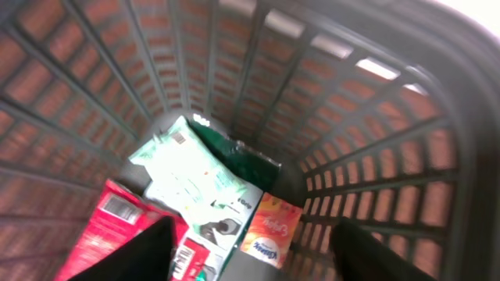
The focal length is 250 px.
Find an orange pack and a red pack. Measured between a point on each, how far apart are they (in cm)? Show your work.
Orange pack: at (272, 231), depth ≈ 30.9 cm
Red pack: at (109, 219), depth ≈ 27.3 cm
Difference across the image ≈ 18.1 cm
Depth difference = 30.9 - 27.3 = 3.6 cm
Distance = √(difference across the image² + depth difference²) = √(18.1² + 3.6²) = 18.5 cm
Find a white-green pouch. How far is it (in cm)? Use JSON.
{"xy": [196, 168], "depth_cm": 30.8}
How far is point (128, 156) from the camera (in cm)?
30.5
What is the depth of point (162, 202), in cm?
30.3
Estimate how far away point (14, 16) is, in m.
0.132
